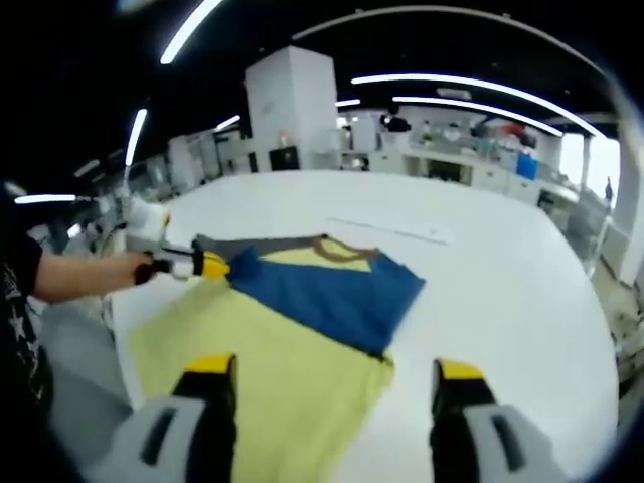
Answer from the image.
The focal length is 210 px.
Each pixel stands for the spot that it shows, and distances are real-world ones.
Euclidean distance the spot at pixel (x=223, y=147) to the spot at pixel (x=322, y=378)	19.5 ft
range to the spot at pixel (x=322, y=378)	0.6 ft
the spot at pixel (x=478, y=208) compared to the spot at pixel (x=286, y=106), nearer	the spot at pixel (x=478, y=208)
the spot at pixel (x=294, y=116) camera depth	7.9 ft
